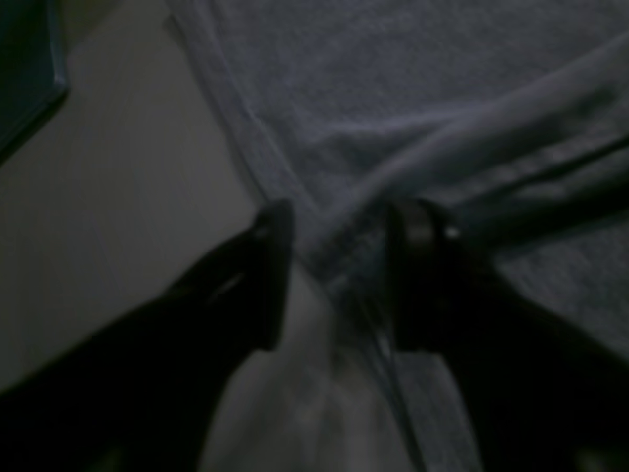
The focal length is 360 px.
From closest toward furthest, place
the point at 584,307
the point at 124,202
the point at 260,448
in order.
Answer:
the point at 584,307
the point at 260,448
the point at 124,202

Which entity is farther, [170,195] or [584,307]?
[170,195]

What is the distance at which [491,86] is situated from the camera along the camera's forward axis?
161 mm

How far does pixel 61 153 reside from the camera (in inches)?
12.37

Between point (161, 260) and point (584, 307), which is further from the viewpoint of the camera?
point (161, 260)

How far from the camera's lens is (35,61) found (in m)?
0.36

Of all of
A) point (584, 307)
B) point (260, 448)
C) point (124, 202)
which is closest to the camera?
point (584, 307)

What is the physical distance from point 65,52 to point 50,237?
180 mm

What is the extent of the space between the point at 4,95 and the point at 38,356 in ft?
0.88

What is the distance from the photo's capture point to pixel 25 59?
37.1cm

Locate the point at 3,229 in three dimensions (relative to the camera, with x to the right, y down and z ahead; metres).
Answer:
(-0.267, -0.005, 0.334)

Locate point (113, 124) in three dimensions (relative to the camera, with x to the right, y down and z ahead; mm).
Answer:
(-152, -85, 289)

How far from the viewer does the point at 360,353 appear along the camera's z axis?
165 mm

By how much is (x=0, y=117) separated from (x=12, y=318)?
0.20 m

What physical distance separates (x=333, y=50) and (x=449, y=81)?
73 millimetres

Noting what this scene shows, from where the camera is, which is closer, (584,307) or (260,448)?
(584,307)

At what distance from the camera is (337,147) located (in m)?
0.19

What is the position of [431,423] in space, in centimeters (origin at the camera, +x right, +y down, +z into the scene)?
(4.9, 7.9, 14.4)

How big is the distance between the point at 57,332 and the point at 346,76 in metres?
0.27

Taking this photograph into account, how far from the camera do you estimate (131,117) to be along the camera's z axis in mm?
280

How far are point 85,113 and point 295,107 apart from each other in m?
0.20

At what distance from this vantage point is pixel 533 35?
0.511 feet

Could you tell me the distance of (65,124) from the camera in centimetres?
32.2
